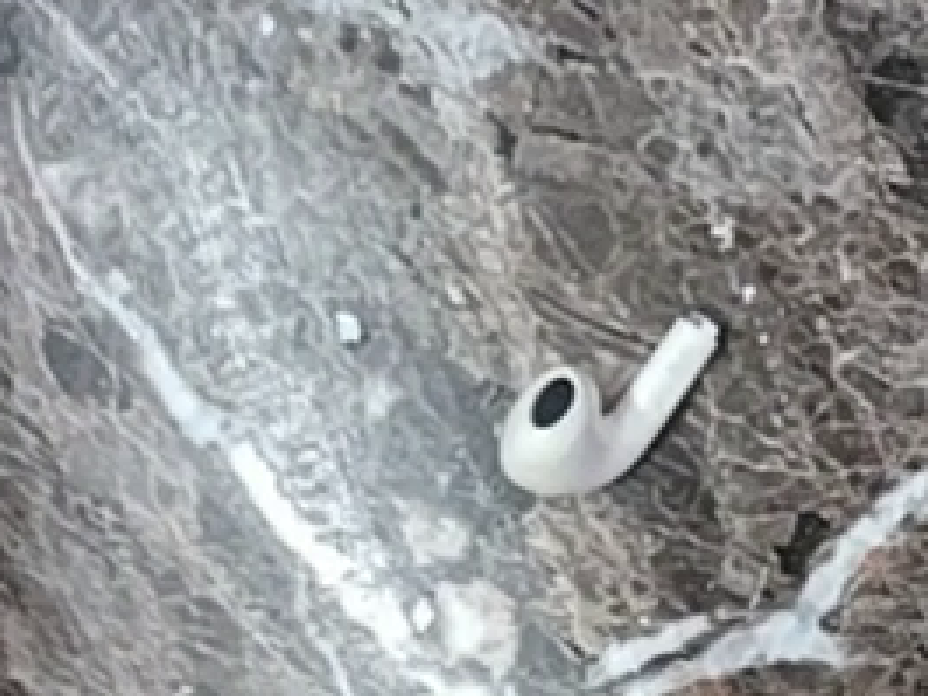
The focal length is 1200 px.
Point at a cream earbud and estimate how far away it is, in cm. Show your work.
Position in the image: (569, 445)
Edge pixels: (502, 457), (694, 381)
Span in pixels = sqrt((694 - 502)^2 + (457 - 381)^2) = 206 px
True span: about 2.7 cm
Distance = focal length * true span / span in pixels = 1200 * 2.7 / 206 = 15.7 cm
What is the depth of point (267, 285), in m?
0.169
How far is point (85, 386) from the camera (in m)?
0.173
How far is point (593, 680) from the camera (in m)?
0.149
